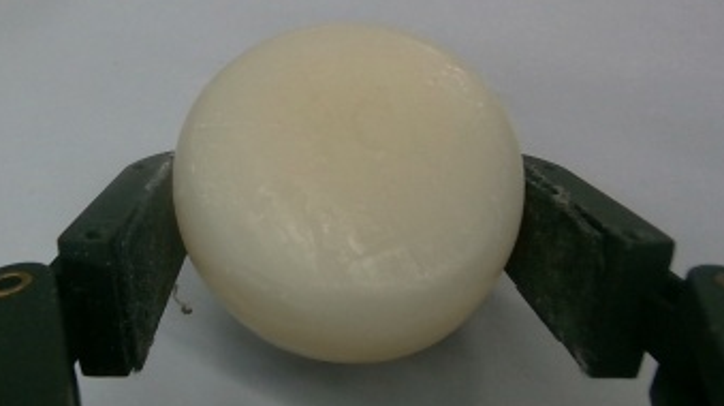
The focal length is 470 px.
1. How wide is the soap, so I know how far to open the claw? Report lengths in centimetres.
Close to 5.8 centimetres.
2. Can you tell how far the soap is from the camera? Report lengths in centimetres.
Around 7.6 centimetres.
